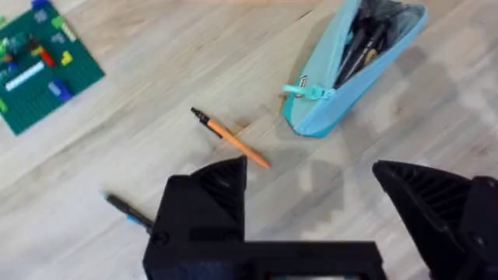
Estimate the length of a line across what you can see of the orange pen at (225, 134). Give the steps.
True size: about 14.5 cm
Opposite edges: (191, 109), (268, 167)
Apparent size = sqrt((268 - 191)^2 + (167 - 109)^2) = 96 px
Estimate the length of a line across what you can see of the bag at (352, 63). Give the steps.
True size: about 9.3 cm
Opposite edges: (322, 35), (373, 82)
Apparent size = sqrt((373 - 322)^2 + (82 - 35)^2) = 69 px
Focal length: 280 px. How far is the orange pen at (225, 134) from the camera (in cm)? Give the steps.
Distance = focal length * true size / apparent size = 280 * 14.5 / 96 = 42.3 cm
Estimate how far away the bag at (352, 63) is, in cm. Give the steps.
Distance = focal length * true size / apparent size = 280 * 9.3 / 69 = 37.7 cm
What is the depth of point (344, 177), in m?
0.424
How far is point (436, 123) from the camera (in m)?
0.437
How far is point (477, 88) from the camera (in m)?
0.445
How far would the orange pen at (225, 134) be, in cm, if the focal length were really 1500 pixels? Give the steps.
Distance = focal length * true size / apparent size = 1500 * 14.5 / 96 = 226.6 cm
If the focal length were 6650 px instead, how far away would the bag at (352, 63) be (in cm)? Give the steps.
Distance = focal length * true size / apparent size = 6650 * 9.3 / 69 = 896.3 cm
